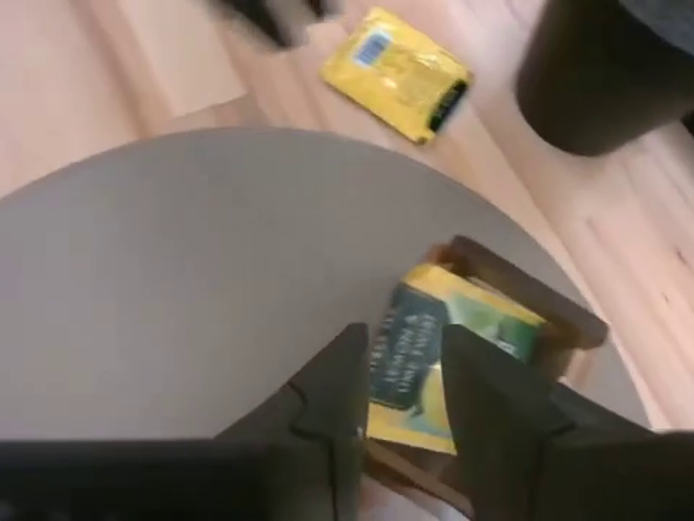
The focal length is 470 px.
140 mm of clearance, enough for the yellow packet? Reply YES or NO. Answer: YES.
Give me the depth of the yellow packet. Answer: 271 mm.
